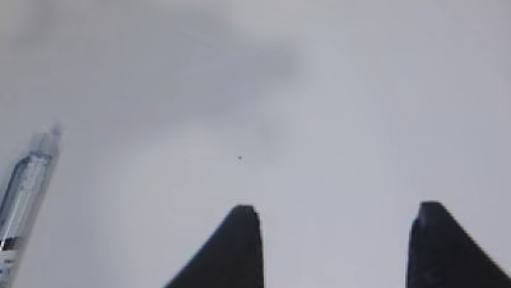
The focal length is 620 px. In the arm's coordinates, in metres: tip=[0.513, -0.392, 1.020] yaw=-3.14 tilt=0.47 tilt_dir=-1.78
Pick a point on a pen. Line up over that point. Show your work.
Pen: pixel (32, 171)
Where the gripper would land: (281, 150)
Offset right in the image ≈ -0.128 m
Offset up in the image ≈ -0.008 m
Image right, in the arm's axes = (cos(yaw), sin(yaw)) = (cos(-3.14), sin(-3.14)) = (-1.000, -0.002)
Image up, in the arm's axes = (-sin(yaw), cos(yaw)) = (0.002, -1.000)
Move = offset right * image right + offset up * image up = -0.128 * (-1.000, -0.002) + (-0.008) * (0.002, -1.000) = (0.128, 0.008) m
New position = tip + move = (0.513, -0.392) + (0.128, 0.008) = (0.641, -0.384) m
Distance to move = sqrt(0.128^2 + 0.008^2) = 0.128 m
Lined up already (within 0.02 m)? 0.128 >= 0.02, so no
